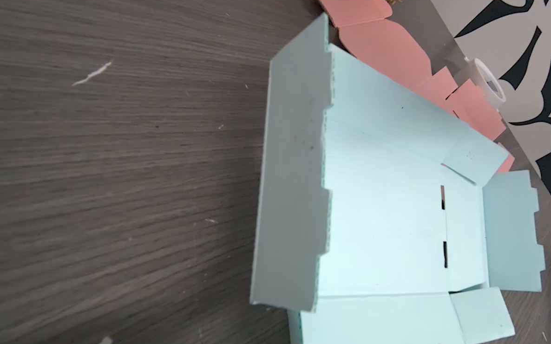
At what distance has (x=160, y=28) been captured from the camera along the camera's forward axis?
209 mm

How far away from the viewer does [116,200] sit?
148 millimetres

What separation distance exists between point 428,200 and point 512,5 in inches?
24.45

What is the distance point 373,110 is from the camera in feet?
0.67

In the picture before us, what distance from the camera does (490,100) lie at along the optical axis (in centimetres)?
44.6

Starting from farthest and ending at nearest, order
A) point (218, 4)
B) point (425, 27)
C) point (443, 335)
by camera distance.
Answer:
point (425, 27)
point (218, 4)
point (443, 335)

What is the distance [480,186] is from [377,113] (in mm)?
145

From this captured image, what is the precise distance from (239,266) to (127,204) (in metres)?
0.06

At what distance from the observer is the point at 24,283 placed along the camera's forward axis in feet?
0.40

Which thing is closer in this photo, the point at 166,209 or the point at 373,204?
the point at 166,209

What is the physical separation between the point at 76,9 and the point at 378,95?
0.554ft

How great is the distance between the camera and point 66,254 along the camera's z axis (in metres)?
0.13

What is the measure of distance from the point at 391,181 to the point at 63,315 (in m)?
0.19

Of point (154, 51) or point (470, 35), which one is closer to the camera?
point (154, 51)

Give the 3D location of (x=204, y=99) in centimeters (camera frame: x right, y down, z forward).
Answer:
(-3.9, -3.9, 19.9)

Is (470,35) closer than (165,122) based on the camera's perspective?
No

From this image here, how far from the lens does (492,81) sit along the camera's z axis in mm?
490

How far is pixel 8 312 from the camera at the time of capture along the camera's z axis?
0.12 metres

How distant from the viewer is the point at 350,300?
0.17 m

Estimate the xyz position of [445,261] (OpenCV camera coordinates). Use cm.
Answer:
(13.4, 6.6, 22.0)

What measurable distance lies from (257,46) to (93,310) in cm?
19.2

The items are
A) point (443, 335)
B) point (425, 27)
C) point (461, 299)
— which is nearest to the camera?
point (443, 335)

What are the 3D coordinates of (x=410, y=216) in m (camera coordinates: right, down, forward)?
(0.102, 0.031, 0.217)
